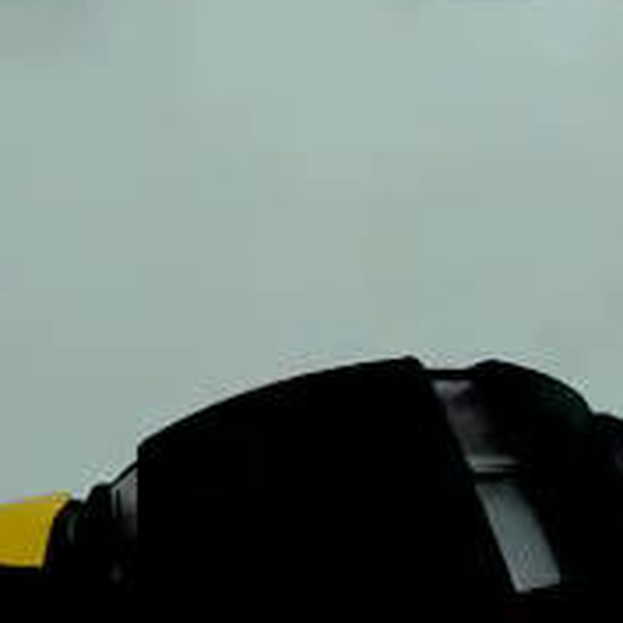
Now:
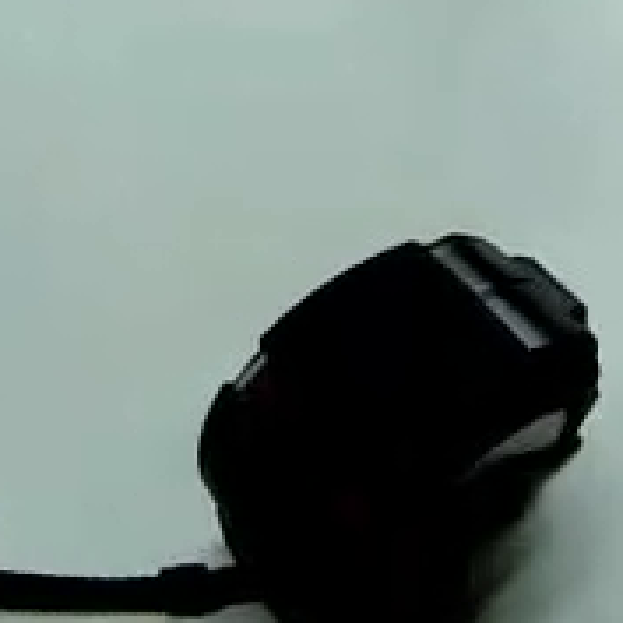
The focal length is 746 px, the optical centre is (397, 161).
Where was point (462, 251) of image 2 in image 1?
[494, 394]
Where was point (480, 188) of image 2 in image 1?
out of view
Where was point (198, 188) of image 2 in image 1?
[323, 237]
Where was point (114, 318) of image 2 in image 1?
[165, 362]
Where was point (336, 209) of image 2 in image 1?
[477, 290]
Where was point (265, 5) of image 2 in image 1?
[475, 54]
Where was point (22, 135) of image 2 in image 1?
[154, 147]
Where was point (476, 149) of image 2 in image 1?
out of view
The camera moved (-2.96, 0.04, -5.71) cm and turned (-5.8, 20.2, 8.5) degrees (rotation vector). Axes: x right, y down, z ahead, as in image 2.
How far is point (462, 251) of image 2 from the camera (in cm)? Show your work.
Same point in image 1: (494, 394)
Lens distortion: too large to triangulate
Depth by eye ≈ 14.7 cm
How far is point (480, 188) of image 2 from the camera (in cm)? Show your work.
Same point in image 1: out of view, so can't triangulate
Depth by eye ≈ 32.5 cm
